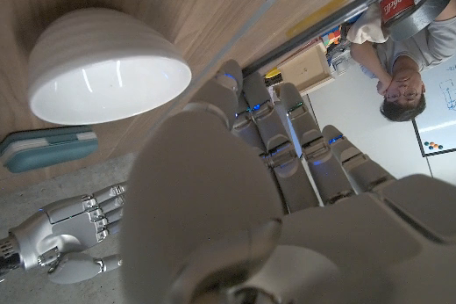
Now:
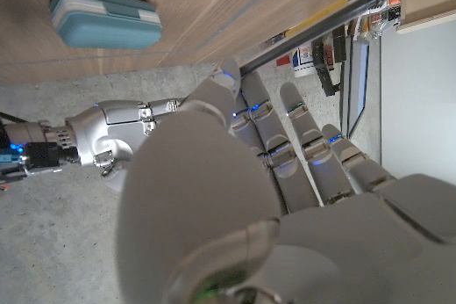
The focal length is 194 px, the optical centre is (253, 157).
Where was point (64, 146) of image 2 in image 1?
[6, 255]
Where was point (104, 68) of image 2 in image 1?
[51, 172]
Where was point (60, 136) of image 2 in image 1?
[2, 247]
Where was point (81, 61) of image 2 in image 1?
[26, 174]
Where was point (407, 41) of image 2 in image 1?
[326, 91]
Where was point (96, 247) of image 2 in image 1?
out of view
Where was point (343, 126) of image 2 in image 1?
hidden
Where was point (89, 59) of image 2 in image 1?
[35, 170]
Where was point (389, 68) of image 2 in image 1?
[320, 111]
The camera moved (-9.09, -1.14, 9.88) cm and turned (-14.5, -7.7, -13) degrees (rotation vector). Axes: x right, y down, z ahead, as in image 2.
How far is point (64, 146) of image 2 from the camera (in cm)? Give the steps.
Match in image 1: (6, 255)
Lens distortion: small, but non-square pixels can throw off triangulation
Depth ~ 23.9 cm
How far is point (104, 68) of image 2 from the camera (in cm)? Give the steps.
Match in image 1: (51, 172)
Lens distortion: small, but non-square pixels can throw off triangulation
Depth ~ 59.0 cm
